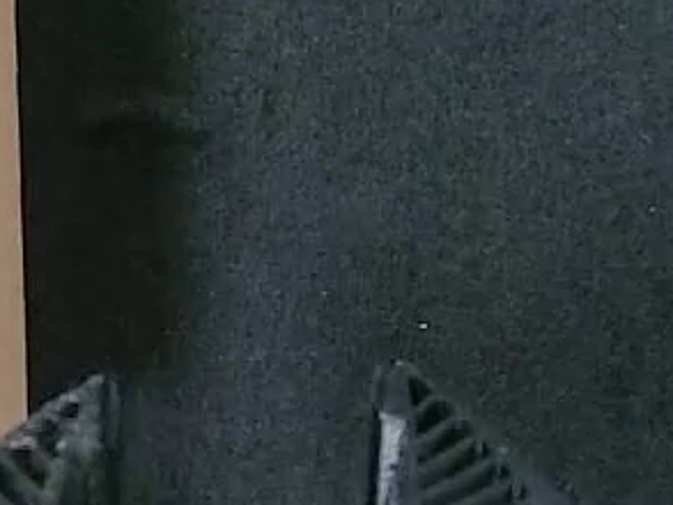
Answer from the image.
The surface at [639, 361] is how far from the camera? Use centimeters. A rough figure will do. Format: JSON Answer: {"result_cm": 18}
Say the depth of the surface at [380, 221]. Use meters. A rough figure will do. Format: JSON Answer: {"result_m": 0.18}
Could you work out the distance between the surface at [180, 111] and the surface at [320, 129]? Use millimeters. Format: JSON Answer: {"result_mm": 25}
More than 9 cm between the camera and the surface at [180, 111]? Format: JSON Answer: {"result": true}
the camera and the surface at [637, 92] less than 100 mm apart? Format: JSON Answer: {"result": false}
